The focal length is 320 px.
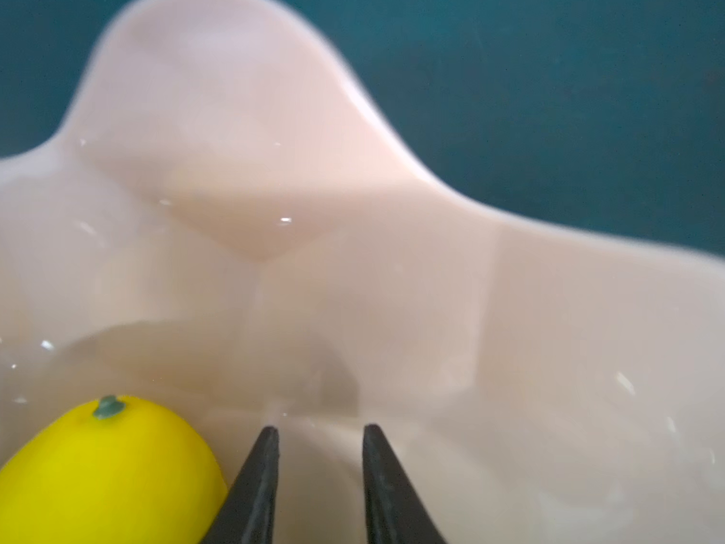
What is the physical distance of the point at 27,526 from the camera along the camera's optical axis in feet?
0.193

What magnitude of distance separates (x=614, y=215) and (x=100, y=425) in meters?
0.169

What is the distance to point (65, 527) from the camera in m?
0.060

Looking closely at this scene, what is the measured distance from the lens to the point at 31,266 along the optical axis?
0.274ft

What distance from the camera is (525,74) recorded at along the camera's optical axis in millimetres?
119

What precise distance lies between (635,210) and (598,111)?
34mm

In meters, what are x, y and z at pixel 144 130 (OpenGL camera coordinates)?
(-0.061, 0.037, -0.082)

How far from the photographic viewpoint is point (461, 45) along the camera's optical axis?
116 mm

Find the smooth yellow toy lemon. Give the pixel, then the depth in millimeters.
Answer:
(90, 486), 67 millimeters

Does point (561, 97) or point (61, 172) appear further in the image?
point (561, 97)

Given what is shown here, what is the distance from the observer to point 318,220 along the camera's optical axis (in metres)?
0.092

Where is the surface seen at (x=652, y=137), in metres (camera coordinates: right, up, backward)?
(0.097, 0.043, -0.123)

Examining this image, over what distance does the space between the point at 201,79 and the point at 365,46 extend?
2.16 inches

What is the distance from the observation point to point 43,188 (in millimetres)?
86

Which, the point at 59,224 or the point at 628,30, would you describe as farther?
the point at 628,30

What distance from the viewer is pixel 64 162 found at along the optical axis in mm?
87

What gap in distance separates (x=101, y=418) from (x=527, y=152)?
0.153 meters
